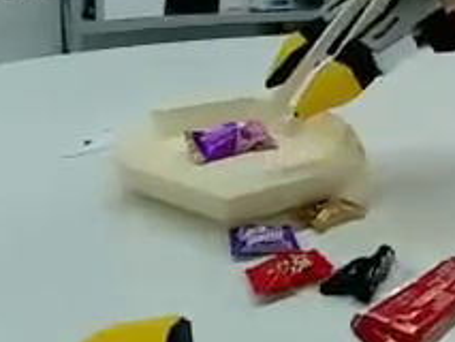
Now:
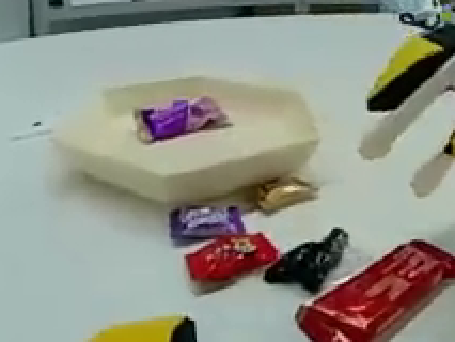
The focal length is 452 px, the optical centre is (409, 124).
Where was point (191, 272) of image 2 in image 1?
[253, 285]
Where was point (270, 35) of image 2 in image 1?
hidden
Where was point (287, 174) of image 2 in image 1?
[335, 194]
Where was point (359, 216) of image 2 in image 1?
[405, 234]
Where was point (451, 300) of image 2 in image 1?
out of view
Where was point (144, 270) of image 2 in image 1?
[207, 283]
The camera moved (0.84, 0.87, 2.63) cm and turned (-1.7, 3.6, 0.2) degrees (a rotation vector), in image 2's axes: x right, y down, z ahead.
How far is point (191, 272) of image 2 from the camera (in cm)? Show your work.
In image 1: (253, 285)
Lens distortion: too large to triangulate
Depth ~ 19.1 cm
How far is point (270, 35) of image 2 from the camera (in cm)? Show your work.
In image 1: hidden, so can't triangulate
Depth ~ 89.2 cm
